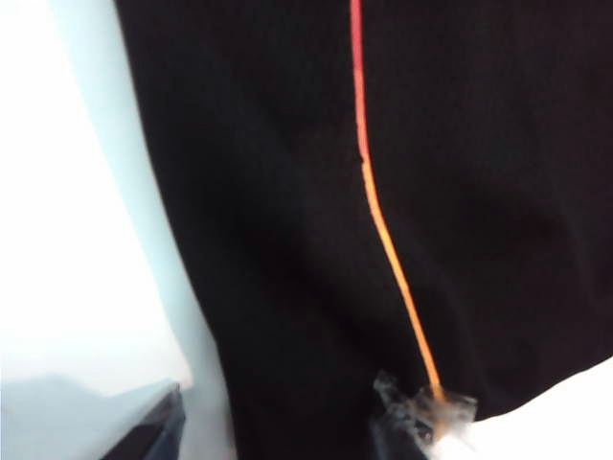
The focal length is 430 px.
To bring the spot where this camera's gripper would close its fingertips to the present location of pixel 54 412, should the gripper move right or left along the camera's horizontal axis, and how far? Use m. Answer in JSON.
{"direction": "left", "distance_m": 0.048}

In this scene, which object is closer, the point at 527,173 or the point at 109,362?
the point at 109,362

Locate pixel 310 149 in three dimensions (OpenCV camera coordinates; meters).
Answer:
(-0.001, -0.020, 0.105)

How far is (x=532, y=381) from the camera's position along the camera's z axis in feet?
0.48

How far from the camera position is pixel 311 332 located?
11.3 cm

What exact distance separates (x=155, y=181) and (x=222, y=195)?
1.5 cm

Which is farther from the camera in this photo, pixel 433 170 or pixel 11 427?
pixel 433 170

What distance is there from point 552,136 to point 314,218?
80 mm

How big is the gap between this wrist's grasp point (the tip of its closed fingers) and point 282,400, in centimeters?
2.0

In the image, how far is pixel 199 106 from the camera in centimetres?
9.7

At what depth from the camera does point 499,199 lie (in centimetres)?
12.7

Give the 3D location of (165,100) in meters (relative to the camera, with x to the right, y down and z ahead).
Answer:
(-0.032, -0.028, 0.094)

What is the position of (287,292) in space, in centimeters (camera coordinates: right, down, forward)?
(-0.7, 1.6, 11.1)

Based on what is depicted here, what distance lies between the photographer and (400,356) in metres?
0.12

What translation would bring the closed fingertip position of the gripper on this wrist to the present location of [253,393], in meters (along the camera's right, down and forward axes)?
(-0.006, 0.004, 0.017)

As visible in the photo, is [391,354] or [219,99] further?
[391,354]

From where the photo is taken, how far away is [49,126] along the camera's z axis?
8.7cm

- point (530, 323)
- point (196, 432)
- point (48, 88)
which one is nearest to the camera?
point (48, 88)

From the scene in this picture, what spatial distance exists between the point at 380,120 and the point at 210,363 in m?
0.07

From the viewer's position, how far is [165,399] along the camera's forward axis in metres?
0.09

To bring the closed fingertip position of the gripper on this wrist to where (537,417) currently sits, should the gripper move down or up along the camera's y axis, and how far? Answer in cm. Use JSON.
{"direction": "down", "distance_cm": 3.1}

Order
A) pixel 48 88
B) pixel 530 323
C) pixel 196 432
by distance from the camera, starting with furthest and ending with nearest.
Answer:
pixel 530 323 > pixel 196 432 > pixel 48 88

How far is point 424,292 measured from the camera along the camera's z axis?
0.12 m

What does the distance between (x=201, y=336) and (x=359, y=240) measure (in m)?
0.05

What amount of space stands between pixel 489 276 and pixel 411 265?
3.0 centimetres

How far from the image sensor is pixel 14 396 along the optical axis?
0.303ft

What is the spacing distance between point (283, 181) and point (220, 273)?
0.088 ft
